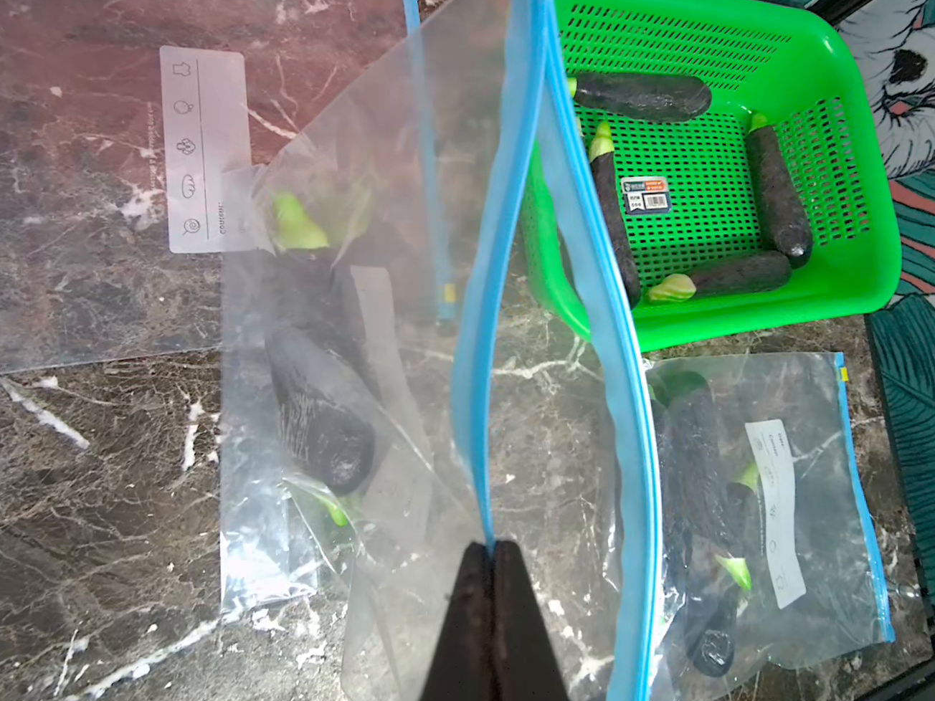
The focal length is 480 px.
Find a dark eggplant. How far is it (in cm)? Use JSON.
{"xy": [784, 222], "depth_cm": 48.9}
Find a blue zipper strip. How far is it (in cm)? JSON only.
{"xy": [865, 517], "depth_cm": 50.4}
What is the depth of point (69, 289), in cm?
29.7
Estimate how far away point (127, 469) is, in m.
0.29
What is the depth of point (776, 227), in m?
0.49
